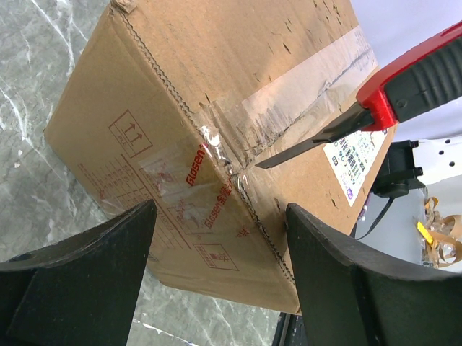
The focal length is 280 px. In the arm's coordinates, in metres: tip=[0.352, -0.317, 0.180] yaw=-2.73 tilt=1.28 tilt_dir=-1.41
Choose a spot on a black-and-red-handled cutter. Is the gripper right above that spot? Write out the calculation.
Black-and-red-handled cutter: pixel (422, 79)
Spot straight below the gripper: (218, 208)
Error right in the picture ≈ -0.003 m
Error up in the picture ≈ 0.022 m
Picture right, in the arm's axes = (cos(yaw), sin(yaw)) = (cos(-2.73), sin(-2.73)) = (-0.916, -0.400)
Picture up, in the arm's axes = (-sin(yaw), cos(yaw)) = (0.400, -0.916)
Move = error right × picture right + error up × picture up = -0.003 × (-0.916, -0.400) + 0.022 × (0.400, -0.916) = (0.012, -0.019) m
Target = tip + move = (0.352, -0.317) + (0.012, -0.019) = (0.364, -0.336) m
Length of the move = √(0.012² + (-0.019)²) = 0.022 m
Lined up (within 0.02 m)? 0.022 ≥ 0.02, so no
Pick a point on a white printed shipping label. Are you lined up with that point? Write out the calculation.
White printed shipping label: pixel (351, 155)
Spot straight below the gripper: (218, 208)
Error right in the picture ≈ 0.111 m
Error up in the picture ≈ 0.053 m
Picture right, in the arm's axes = (cos(yaw), sin(yaw)) = (cos(-2.73), sin(-2.73)) = (-0.916, -0.400)
Picture up, in the arm's axes = (-sin(yaw), cos(yaw)) = (0.400, -0.916)
Move = error right × picture right + error up × picture up = 0.111 × (-0.916, -0.400) + 0.053 × (0.400, -0.916) = (-0.080, -0.093) m
Target = tip + move = (0.352, -0.317) + (-0.080, -0.093) = (0.272, -0.410) m
Length of the move = √((-0.080)² + (-0.093)²) = 0.123 m
Lined up (within 0.02 m)? 0.123 ≥ 0.02, so no
